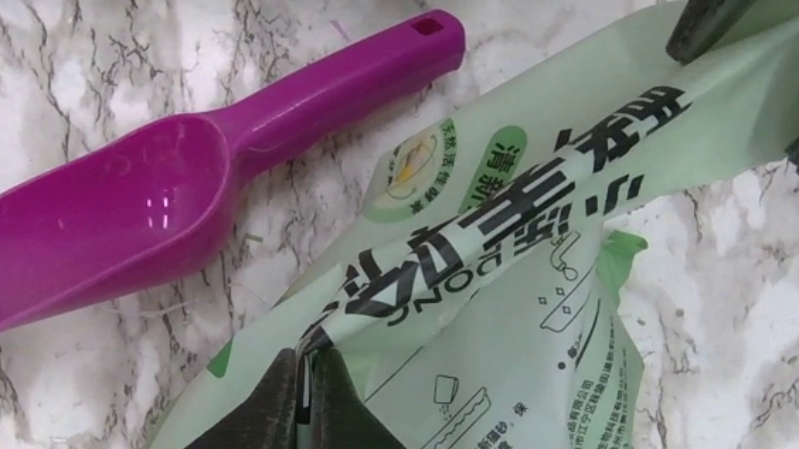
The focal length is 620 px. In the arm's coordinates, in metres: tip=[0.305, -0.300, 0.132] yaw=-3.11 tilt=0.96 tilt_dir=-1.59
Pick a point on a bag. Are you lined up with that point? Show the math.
Bag: at (653, 123)
Spot straight below the gripper: (304, 352)
Offset right in the picture ≈ 0.069 m
Offset up in the picture ≈ 0.049 m
Picture right, in the arm's axes = (cos(yaw), sin(yaw)) = (cos(-3.11), sin(-3.11)) = (-1.000, -0.032)
Picture up, in the arm's axes = (-sin(yaw), cos(yaw)) = (0.032, -1.000)
Move = offset right · picture right + offset up · picture up = 0.069 · (-1.000, -0.032) + 0.049 · (0.032, -1.000) = (-0.067, -0.051) m
Goal = tip + move = (0.305, -0.300) + (-0.067, -0.051) = (0.238, -0.351) m
Distance to move = √((-0.067)² + (-0.051)²) = 0.084 m
Lined up (within 0.02 m)? 0.084 ≥ 0.02, so no
